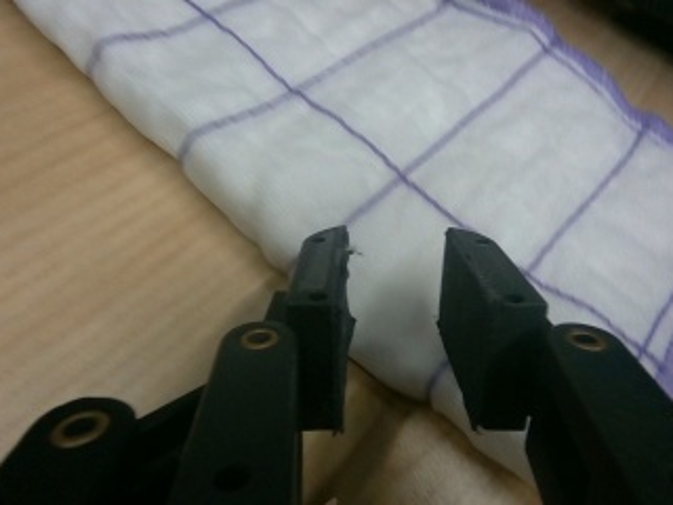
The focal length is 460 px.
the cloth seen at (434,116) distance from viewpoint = 155 millimeters
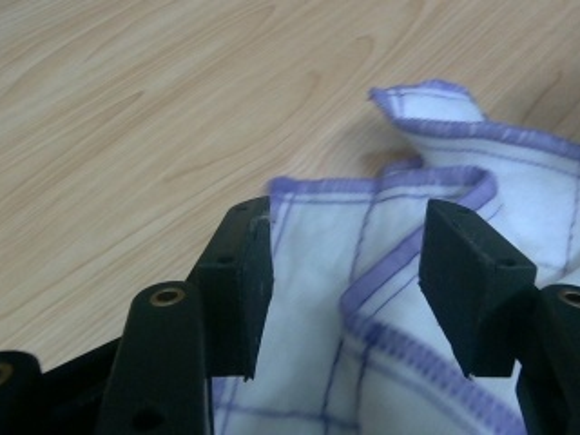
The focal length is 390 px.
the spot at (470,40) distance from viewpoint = 217 millimeters
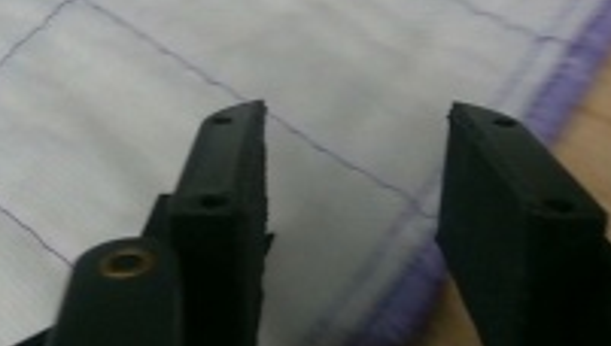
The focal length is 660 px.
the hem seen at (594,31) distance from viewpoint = 135 millimeters
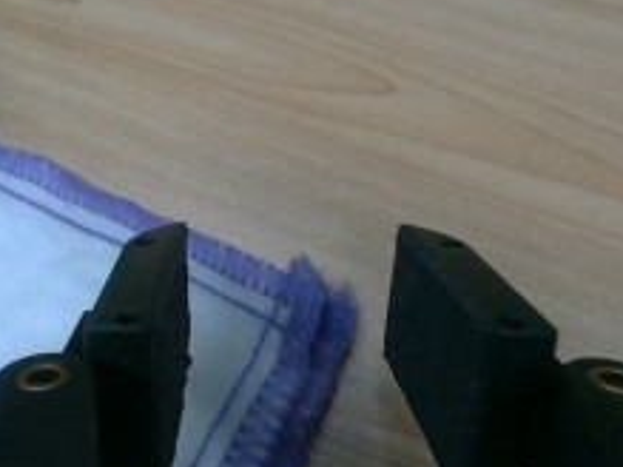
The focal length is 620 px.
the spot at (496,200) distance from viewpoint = 139 millimeters
